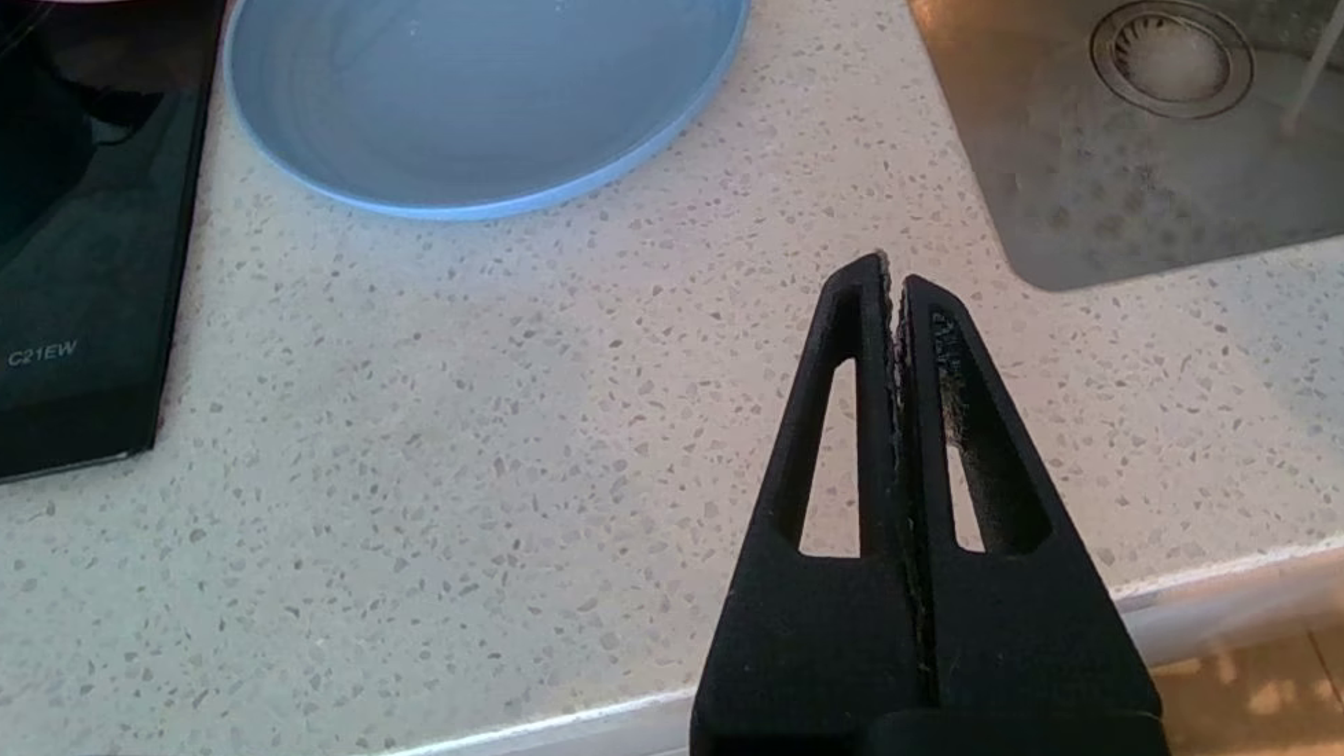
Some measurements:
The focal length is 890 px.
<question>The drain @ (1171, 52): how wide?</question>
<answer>4.3 inches</answer>
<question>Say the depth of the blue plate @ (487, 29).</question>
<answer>14.8 inches</answer>
